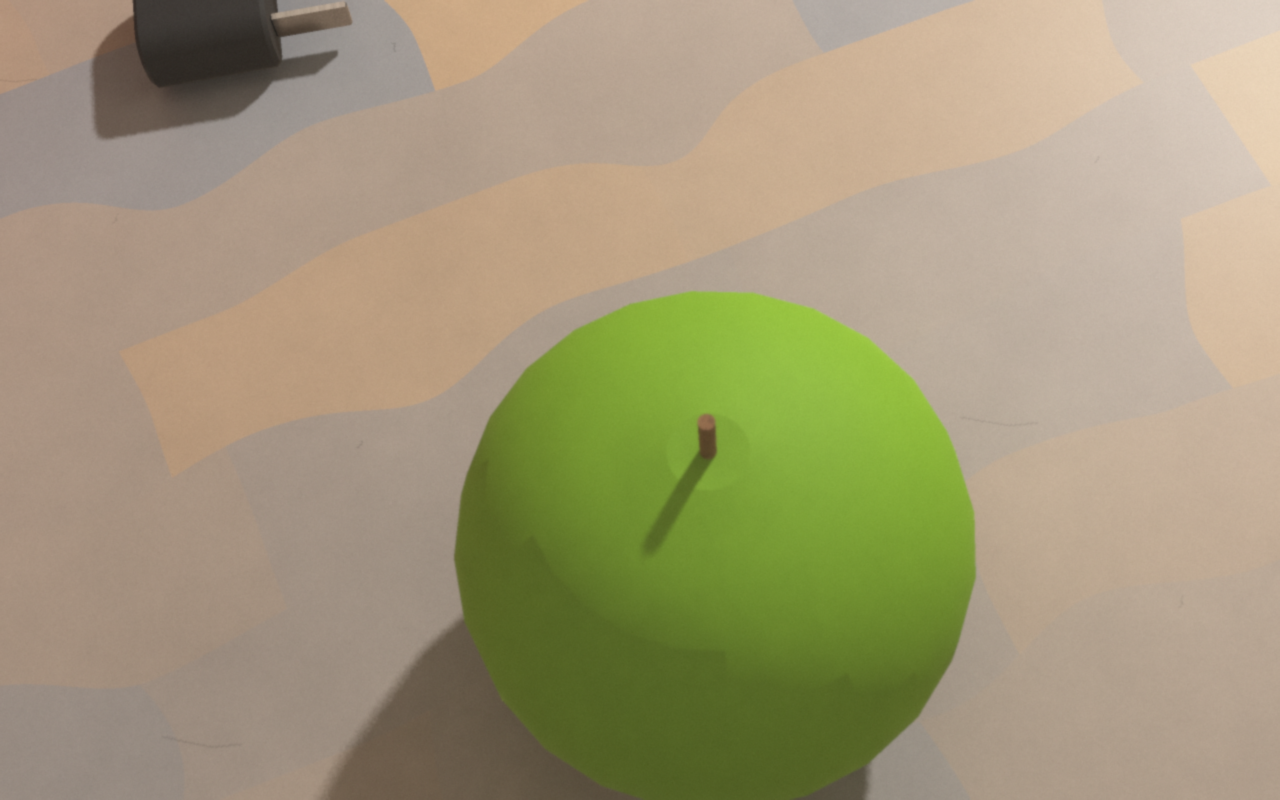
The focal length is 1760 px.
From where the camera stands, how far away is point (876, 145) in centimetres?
36.4

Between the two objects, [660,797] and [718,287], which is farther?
[718,287]

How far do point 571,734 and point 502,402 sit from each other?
54 mm

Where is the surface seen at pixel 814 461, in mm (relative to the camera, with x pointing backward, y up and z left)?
(-253, -9, -25)

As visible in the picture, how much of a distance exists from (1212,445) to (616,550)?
138mm

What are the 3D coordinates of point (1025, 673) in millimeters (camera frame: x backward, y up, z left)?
(-315, -49, -69)

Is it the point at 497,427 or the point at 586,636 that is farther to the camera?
the point at 497,427

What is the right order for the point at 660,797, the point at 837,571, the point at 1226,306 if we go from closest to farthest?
1. the point at 837,571
2. the point at 660,797
3. the point at 1226,306

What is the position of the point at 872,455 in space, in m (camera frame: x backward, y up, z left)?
(-0.257, -0.008, -0.034)

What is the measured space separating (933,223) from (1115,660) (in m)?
0.095

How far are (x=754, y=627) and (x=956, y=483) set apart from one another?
44 millimetres

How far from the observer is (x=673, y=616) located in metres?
0.248

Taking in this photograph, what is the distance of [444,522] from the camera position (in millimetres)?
334

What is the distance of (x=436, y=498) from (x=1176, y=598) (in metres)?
0.138

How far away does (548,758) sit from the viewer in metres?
0.313

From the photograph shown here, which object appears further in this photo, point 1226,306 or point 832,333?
point 1226,306

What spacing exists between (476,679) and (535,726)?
0.052 metres

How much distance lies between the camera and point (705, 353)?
10.30 inches

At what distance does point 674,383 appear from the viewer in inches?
10.19

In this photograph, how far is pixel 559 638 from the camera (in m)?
0.255

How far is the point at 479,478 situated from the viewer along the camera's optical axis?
27.2 centimetres

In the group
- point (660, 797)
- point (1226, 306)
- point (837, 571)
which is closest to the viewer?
point (837, 571)

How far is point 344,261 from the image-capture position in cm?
36.0
